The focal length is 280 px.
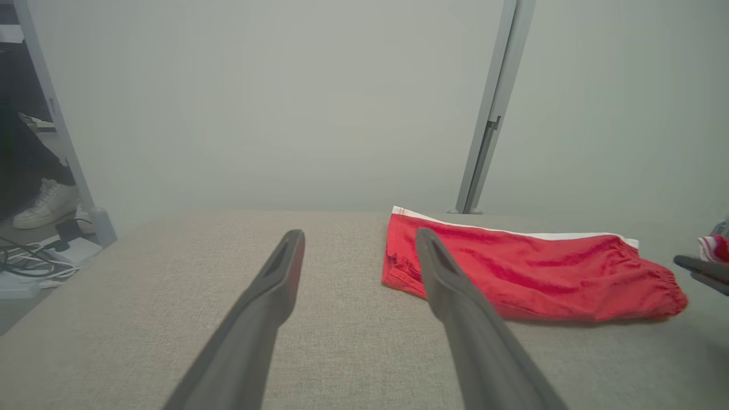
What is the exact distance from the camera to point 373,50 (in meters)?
0.593

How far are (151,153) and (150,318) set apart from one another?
0.535 metres

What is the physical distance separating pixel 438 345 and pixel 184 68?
2.228 feet

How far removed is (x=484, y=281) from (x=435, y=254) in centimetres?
22.2

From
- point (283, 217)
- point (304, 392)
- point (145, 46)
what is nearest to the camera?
point (304, 392)

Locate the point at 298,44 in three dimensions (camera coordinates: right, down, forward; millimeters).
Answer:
(-136, -352, 570)

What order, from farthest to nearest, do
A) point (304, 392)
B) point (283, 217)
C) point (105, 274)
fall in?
1. point (283, 217)
2. point (105, 274)
3. point (304, 392)

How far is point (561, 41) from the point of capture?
24.66 inches

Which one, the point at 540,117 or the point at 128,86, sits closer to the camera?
the point at 128,86

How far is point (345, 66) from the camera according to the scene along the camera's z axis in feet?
1.968

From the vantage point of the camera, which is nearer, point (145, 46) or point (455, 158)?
point (145, 46)

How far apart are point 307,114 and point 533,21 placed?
546 millimetres

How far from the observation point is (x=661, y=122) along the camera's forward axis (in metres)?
0.714

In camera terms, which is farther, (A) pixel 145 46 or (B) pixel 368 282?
(A) pixel 145 46

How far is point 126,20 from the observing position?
508mm

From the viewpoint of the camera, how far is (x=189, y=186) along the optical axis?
0.675m

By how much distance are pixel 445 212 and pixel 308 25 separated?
557 mm

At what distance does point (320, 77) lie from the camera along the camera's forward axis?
604 millimetres

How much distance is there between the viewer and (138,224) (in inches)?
27.73

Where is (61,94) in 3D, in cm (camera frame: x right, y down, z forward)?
(-62.6, -25.1, 54.2)

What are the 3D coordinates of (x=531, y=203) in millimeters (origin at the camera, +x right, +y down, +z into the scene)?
(487, -38, 814)

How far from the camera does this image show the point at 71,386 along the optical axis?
0.618ft

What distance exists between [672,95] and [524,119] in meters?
0.399
